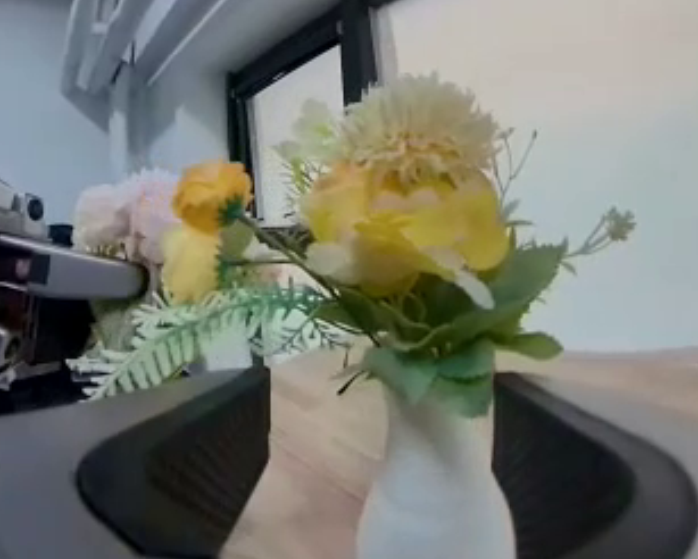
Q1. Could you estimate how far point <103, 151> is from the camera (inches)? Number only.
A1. 79.3

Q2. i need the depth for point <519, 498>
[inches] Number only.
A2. 3.3

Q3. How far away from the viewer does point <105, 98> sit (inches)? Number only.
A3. 76.2

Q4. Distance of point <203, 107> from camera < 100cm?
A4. no

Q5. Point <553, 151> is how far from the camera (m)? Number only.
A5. 0.748

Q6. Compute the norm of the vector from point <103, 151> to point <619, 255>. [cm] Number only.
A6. 284.3

